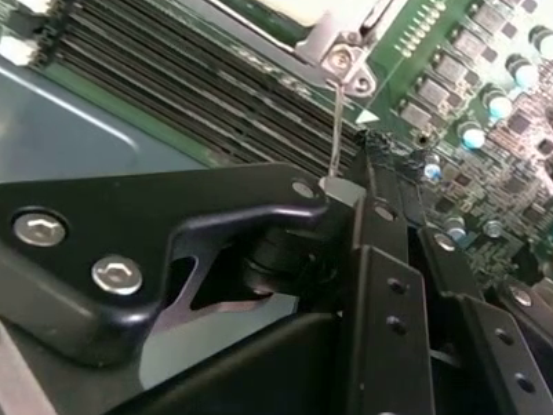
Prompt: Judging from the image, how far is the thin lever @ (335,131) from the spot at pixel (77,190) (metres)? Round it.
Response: Approximately 0.13 metres.

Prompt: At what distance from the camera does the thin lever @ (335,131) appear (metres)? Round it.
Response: Approximately 0.20 metres.

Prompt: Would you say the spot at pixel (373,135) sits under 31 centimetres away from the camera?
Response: Yes.

